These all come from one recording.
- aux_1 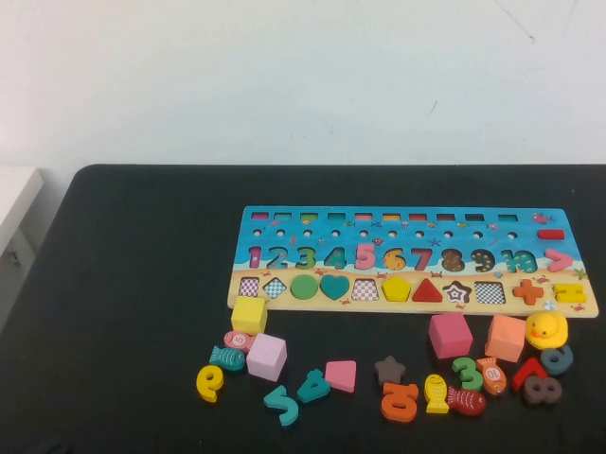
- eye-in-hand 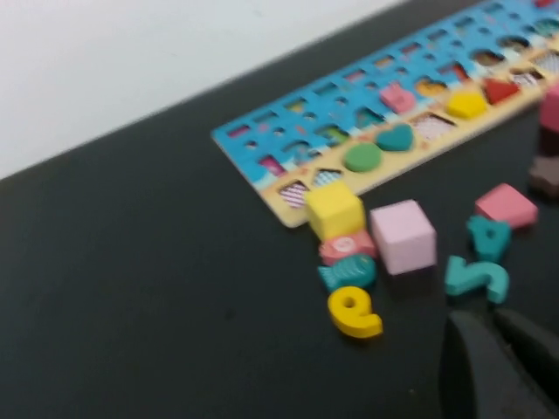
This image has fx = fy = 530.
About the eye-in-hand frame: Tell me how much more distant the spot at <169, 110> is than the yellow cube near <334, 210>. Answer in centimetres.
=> About 22.4 cm.
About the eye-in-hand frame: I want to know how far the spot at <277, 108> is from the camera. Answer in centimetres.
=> About 58.2 cm.
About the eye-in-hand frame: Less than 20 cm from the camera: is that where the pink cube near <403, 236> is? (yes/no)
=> No.
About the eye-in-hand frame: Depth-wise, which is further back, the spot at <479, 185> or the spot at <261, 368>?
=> The spot at <479, 185>.
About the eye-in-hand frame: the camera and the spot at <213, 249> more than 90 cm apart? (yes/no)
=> No.
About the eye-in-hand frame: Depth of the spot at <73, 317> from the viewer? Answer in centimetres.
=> About 43.0 cm.
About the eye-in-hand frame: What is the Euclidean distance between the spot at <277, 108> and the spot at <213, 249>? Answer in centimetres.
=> About 20.2 cm.
